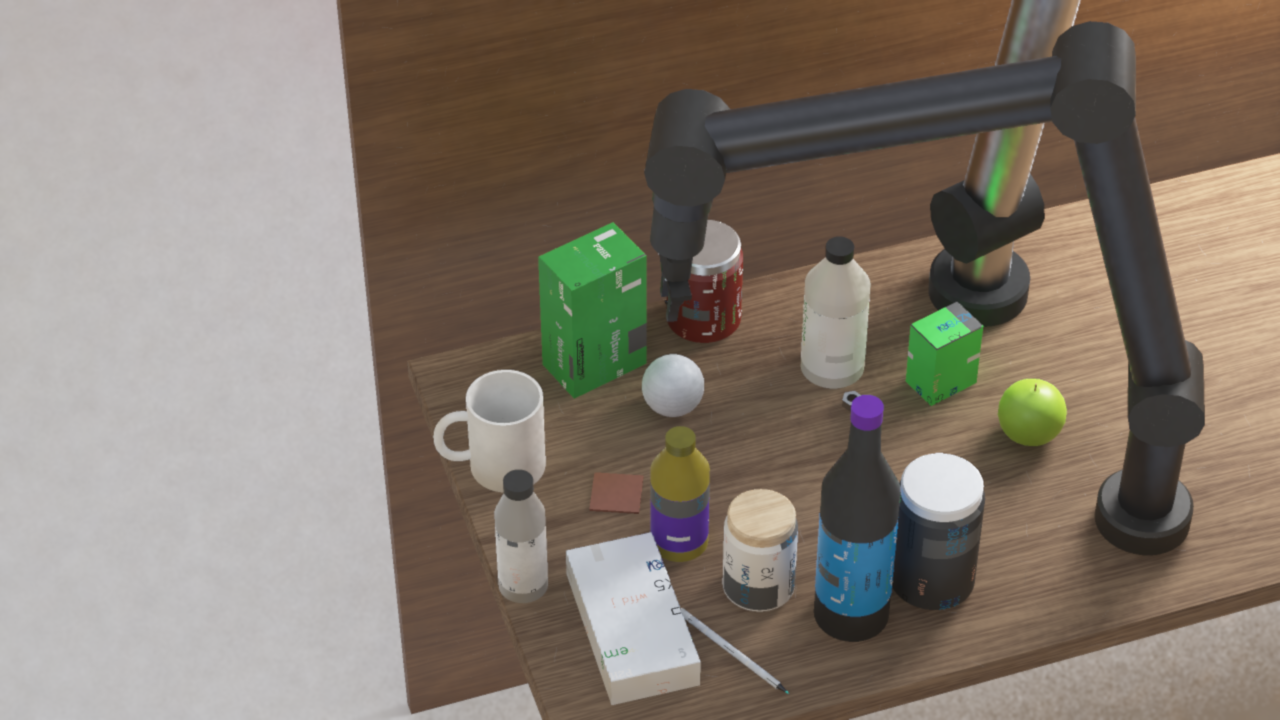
For this image, determine the depth of the ball at pixel (673, 385). I need it in centimetres. Answer in a sentence.
The ball at pixel (673, 385) appears at a camera distance of 299 cm.
Q: distance between the jar at pixel (760, 550) and the bottle at pixel (857, 532) (centimetres)? Answer in a sentence.
Going straight from the jar at pixel (760, 550) to the bottle at pixel (857, 532) covers 12 cm.
what is distance of the bottle at pixel (857, 532) to the camera
I need it in centimetres. Answer in a sentence.
The bottle at pixel (857, 532) has a depth from the camera of 270 cm.
distance camera the spot at pixel (694, 84)
I need it in centimetres. Answer in a sentence.
The z-distance from the camera to the spot at pixel (694, 84) is 314 cm.
distance from camera to the jar at pixel (760, 550) (centimetres)? Answer in a sentence.
The z-distance from the camera to the jar at pixel (760, 550) is 278 cm.
Report the depth value at the tile at pixel (616, 493). I need it in centimetres. Answer in a sentence.
From the viewpoint of this photo, the tile at pixel (616, 493) is 296 cm away.
Am I right that the spot at pixel (1127, 346) is closer to the camera than the spot at pixel (1105, 307), or not? True or false?
True
Please tell me the depth of the spot at pixel (1156, 402) as seen from the camera. I need it in centimetres. Answer in a sentence.
The camera sees the spot at pixel (1156, 402) at a depth of 275 cm.
